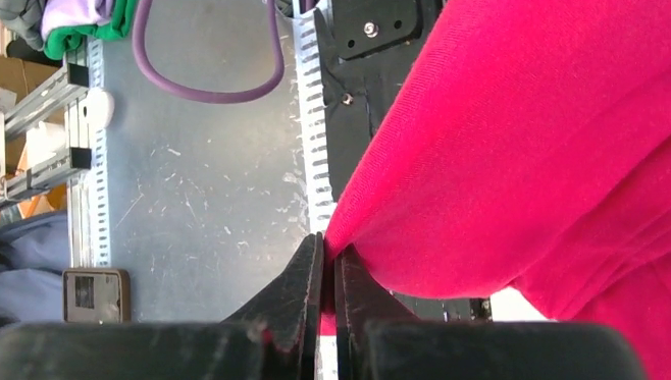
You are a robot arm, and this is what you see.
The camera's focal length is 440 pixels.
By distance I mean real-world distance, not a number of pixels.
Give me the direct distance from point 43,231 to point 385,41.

79.6 cm

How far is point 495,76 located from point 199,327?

12.0 cm

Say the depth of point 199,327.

3.4 cm

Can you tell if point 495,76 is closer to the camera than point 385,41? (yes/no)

Yes

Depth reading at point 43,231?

82.4 cm

